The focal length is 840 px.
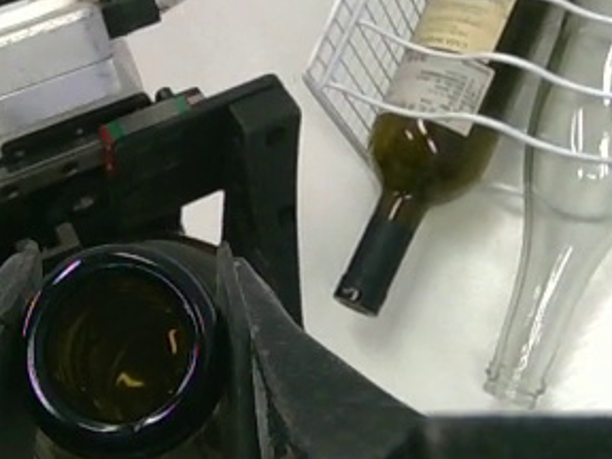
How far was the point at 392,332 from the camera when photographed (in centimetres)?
56.2

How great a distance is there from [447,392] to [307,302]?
110 mm

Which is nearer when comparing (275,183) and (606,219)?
(275,183)

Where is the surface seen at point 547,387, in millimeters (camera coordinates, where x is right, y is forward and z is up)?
(136, 519, -90)

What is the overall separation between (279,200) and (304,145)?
35.1cm

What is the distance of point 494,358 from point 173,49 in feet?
1.244

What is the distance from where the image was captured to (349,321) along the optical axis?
574mm

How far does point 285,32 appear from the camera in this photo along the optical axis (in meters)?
0.673

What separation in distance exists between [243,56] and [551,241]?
299 mm

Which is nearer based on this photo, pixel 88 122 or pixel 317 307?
pixel 88 122

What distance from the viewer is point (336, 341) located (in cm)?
57.3

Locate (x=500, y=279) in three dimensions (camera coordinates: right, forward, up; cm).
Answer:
(11.9, 55.1, -3.0)

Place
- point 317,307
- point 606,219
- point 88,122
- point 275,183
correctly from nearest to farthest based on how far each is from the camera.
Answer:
point 88,122 < point 275,183 < point 606,219 < point 317,307

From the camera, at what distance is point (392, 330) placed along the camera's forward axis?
22.16 inches

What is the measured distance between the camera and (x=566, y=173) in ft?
1.634

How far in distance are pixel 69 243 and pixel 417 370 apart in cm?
31.3

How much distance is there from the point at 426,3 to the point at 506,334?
0.242 metres

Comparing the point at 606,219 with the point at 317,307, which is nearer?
the point at 606,219

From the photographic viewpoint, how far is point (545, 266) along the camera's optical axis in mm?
498

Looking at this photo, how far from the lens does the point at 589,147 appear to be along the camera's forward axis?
1.615 ft

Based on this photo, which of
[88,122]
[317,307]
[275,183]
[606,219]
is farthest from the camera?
[317,307]

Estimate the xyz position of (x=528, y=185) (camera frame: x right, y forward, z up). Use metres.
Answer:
(0.127, 0.514, 0.027)

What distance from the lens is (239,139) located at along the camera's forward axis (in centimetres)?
26.6
